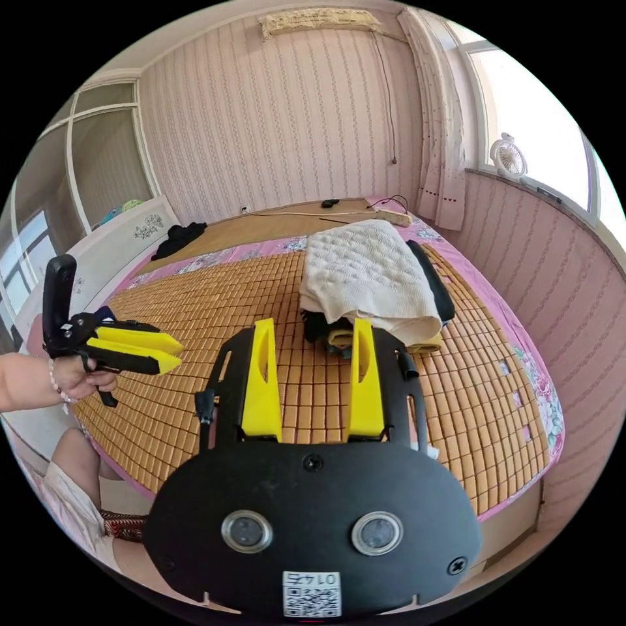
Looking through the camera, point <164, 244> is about 1.3 m away.
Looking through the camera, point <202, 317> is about 0.6 m away.
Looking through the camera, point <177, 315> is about 0.6 m away.
